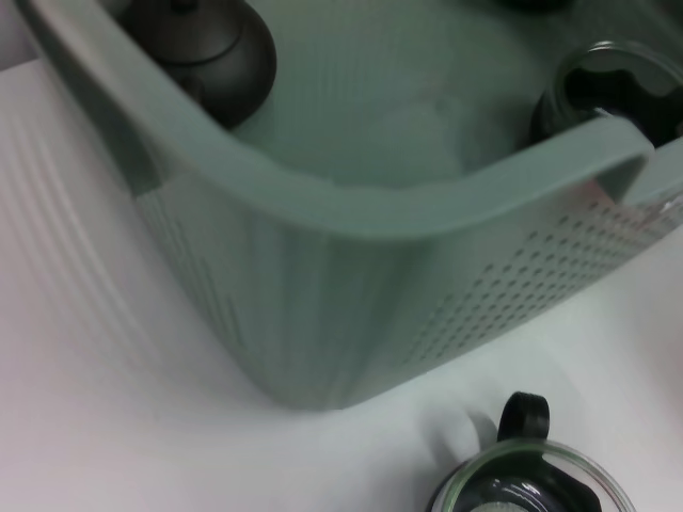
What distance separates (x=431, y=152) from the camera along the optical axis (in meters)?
0.35

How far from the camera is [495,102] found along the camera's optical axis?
1.206ft

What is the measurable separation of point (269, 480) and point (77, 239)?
143 millimetres

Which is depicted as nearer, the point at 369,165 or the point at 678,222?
the point at 678,222

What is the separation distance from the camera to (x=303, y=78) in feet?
1.18

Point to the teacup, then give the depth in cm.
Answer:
[534, 485], 25.9 cm

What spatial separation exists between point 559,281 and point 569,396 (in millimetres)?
76

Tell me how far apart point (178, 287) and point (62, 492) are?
0.10m

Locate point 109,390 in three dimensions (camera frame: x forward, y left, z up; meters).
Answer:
(0.278, 0.096, -0.056)

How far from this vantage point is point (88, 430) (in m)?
0.27

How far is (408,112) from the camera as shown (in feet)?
1.17

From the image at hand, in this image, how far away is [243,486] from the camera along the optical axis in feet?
0.88

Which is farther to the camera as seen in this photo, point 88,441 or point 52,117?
point 52,117

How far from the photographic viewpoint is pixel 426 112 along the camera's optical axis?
1.178ft

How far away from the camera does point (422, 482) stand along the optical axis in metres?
0.28

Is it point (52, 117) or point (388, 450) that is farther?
point (52, 117)

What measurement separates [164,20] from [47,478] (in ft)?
0.67

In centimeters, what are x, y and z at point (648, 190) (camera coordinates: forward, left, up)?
(16.4, -7.8, 1.7)
